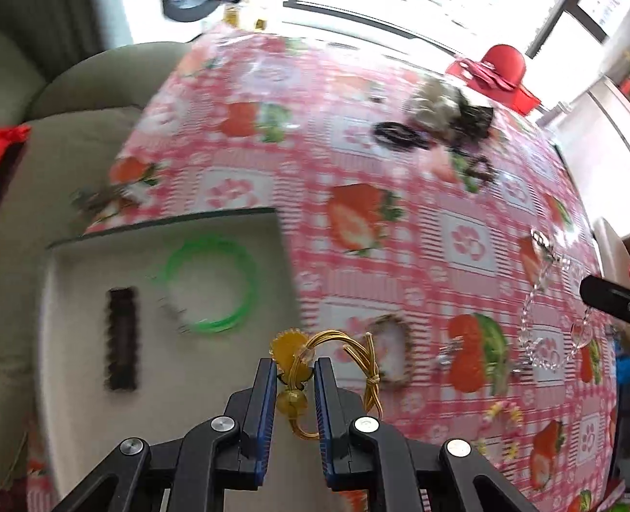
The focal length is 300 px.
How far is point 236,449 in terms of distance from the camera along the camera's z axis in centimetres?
6.7

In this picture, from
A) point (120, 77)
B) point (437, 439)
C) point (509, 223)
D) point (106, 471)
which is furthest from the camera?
point (120, 77)

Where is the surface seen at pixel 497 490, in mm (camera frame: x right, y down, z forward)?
(46, 54, 45)

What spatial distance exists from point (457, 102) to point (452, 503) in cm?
48.8

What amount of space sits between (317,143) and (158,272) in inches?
8.70

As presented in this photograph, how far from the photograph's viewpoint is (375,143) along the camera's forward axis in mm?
348

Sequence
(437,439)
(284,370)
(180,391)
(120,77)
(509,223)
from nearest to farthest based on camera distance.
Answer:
1. (284,370)
2. (180,391)
3. (437,439)
4. (509,223)
5. (120,77)

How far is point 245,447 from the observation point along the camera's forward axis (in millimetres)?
67

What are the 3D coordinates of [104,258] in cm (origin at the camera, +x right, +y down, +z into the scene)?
(-18.1, -0.3, 21.2)

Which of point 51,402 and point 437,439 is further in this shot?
point 437,439

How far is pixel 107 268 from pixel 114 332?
0.192 ft

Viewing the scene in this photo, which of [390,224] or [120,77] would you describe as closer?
[390,224]

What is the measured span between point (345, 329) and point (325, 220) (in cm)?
10.4

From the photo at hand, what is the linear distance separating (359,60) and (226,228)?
1.411 feet

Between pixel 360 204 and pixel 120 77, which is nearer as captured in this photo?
pixel 360 204

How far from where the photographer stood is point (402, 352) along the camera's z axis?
23.8 cm

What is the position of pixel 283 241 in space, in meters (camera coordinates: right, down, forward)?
(-0.025, -0.012, 0.239)

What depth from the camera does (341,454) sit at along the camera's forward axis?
0.223 ft

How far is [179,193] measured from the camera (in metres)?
0.270

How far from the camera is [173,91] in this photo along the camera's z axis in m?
0.327

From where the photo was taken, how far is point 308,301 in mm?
244

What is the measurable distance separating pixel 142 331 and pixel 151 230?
0.081 metres

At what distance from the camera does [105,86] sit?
0.434 metres
